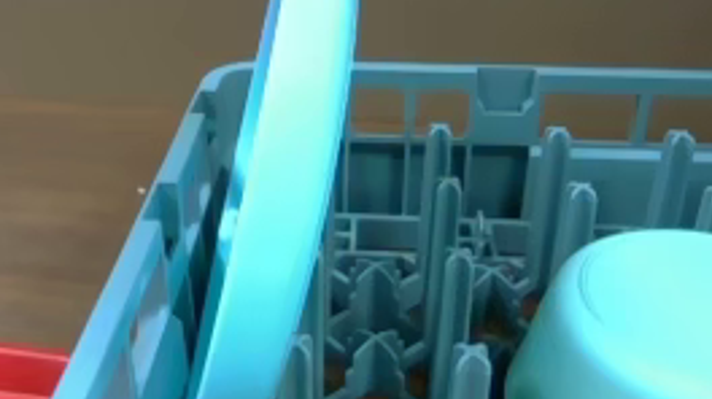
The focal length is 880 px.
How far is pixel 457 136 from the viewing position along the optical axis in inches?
18.06

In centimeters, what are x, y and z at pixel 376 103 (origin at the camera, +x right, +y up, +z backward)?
(0.9, 5.0, -45.7)

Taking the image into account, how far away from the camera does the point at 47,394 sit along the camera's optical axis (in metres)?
0.367

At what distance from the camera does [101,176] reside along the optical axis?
0.552 m

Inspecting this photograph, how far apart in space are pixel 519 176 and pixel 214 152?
160 mm

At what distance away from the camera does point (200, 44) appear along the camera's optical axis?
0.626 meters

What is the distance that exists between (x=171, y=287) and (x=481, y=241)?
0.186 metres

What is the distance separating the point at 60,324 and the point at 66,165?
175mm

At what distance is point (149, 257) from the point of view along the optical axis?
0.973 feet

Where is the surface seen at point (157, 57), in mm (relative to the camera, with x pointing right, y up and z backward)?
(-148, 105, -634)

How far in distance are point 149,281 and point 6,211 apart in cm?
24.7

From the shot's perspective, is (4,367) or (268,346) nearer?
(268,346)

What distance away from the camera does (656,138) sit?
468mm

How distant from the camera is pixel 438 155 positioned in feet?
1.474

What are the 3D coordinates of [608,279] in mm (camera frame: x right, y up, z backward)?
(81, -25, -296)

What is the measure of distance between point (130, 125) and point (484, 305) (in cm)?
32.3

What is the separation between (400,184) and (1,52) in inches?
14.16

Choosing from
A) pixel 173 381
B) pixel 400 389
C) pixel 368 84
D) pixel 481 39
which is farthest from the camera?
pixel 481 39

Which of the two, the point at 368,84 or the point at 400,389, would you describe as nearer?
the point at 400,389

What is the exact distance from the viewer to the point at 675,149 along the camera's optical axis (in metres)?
0.426

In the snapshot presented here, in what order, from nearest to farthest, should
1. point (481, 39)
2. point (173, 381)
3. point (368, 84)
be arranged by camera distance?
1. point (173, 381)
2. point (368, 84)
3. point (481, 39)

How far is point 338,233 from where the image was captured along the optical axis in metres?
0.457
